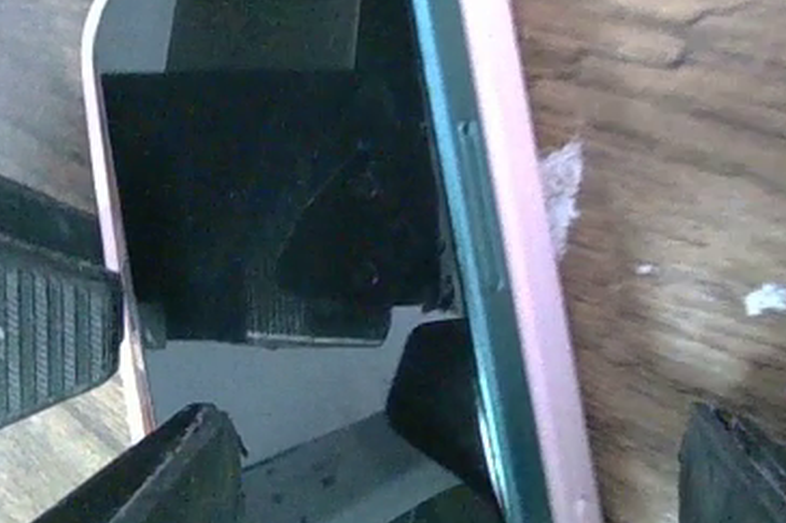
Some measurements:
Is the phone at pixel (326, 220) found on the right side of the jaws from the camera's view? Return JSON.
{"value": false}
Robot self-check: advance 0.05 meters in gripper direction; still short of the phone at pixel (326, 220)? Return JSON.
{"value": false}
